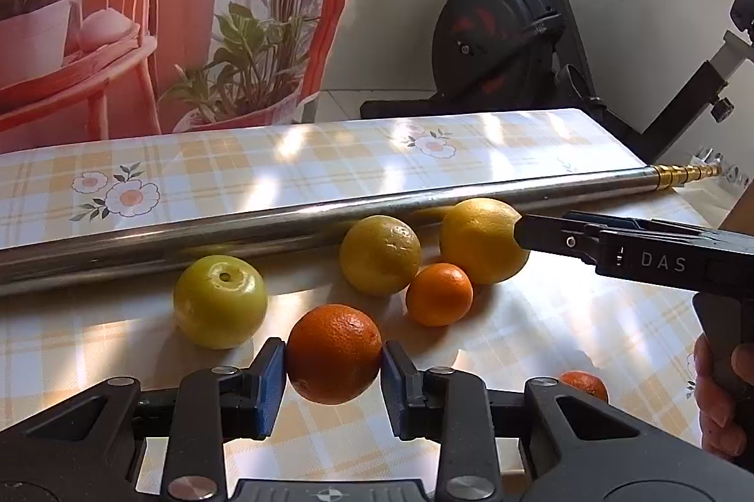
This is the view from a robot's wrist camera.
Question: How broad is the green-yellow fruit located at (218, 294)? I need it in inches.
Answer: about 1.8 in

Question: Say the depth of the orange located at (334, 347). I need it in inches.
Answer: about 5.3 in

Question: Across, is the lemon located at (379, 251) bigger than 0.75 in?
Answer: yep

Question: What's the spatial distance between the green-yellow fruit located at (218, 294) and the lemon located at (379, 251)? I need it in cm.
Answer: about 9.0 cm

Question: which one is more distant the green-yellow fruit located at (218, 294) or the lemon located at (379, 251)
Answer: the lemon

